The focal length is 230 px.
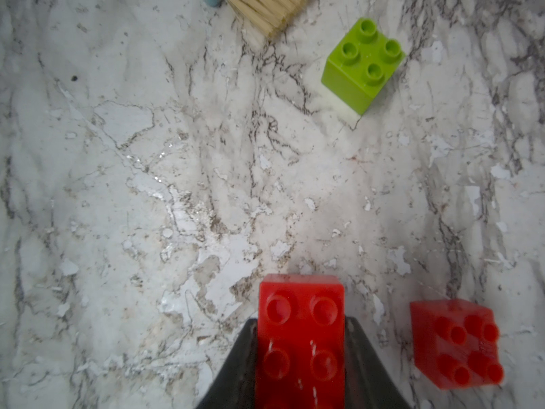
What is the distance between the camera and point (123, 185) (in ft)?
0.426

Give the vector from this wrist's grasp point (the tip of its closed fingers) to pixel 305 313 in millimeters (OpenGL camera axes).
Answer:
(2, 13, 11)

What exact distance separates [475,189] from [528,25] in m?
0.120

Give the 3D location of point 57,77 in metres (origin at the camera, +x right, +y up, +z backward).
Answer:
(-0.117, 0.065, -0.137)

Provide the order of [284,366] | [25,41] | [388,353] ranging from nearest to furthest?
[284,366] → [388,353] → [25,41]

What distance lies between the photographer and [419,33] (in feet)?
0.455

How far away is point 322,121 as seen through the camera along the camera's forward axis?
0.133m

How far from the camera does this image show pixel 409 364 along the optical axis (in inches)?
4.59

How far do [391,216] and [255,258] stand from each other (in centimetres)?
8.0

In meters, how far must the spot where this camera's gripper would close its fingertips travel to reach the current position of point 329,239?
0.049

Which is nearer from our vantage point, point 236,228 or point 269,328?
point 269,328

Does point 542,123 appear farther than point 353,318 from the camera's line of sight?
Yes

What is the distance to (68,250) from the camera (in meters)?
0.127

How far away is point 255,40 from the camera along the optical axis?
5.47 inches

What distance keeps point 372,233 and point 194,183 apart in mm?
102

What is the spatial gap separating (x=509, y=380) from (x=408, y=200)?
107 mm

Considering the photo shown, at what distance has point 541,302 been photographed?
119 millimetres

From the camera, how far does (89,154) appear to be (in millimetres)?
132

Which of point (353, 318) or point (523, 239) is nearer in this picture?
point (353, 318)

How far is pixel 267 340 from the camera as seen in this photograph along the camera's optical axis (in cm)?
8.4

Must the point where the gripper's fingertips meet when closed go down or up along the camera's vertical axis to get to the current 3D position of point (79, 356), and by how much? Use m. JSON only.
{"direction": "down", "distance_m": 0.018}

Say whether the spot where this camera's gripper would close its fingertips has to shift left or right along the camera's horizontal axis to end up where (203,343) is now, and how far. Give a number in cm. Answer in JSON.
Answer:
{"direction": "left", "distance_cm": 4.5}

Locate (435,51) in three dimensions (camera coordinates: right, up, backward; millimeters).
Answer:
(106, 92, -137)

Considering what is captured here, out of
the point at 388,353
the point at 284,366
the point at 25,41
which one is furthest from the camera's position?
the point at 25,41

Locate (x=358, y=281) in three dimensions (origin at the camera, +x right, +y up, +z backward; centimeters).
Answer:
(4.8, -3.9, -12.2)

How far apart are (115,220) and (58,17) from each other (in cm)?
11.3
